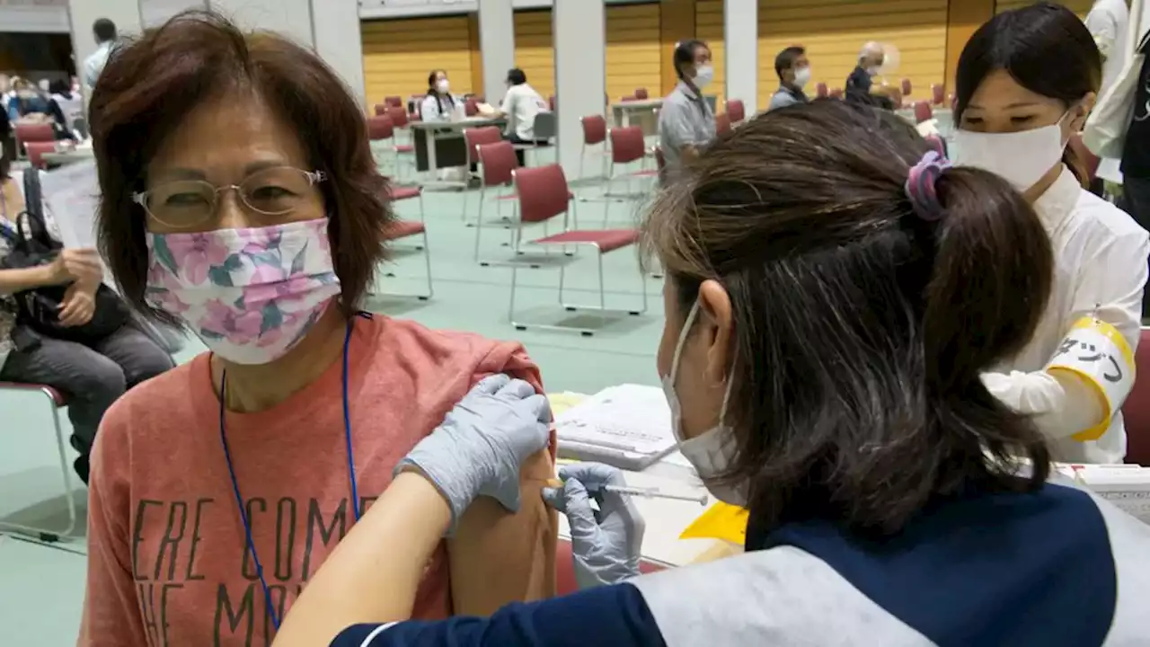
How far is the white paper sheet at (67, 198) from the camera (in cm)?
224.4
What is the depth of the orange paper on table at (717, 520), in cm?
155.8
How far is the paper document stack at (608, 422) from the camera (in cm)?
190.2
